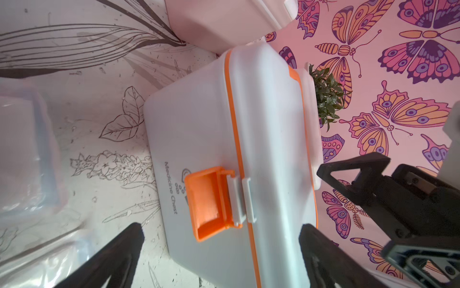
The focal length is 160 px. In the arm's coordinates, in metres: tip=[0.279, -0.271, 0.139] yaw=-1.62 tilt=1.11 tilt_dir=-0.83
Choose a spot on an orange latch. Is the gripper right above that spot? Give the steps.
Orange latch: at (209, 207)
Going straight down, the gripper lands at: (121, 210)
Error right in the image ≈ 0.015 m
Error up in the image ≈ 0.010 m
Image right, in the arm's axes = (cos(yaw), sin(yaw)) = (cos(-1.62), sin(-1.62)) = (-0.049, -0.999)
Image up, in the arm's axes = (-sin(yaw), cos(yaw)) = (0.999, -0.049)
Move = error right · image right + error up · image up = 0.015 · (-0.049, -0.999) + 0.010 · (0.999, -0.049) = (0.009, -0.015) m
New position = tip + move = (0.279, -0.271) + (0.009, -0.015) = (0.288, -0.286) m
Distance to move = √(0.009² + (-0.015)²) = 0.017 m
Lined up (within 0.02 m)? 0.017 < 0.02, so yes
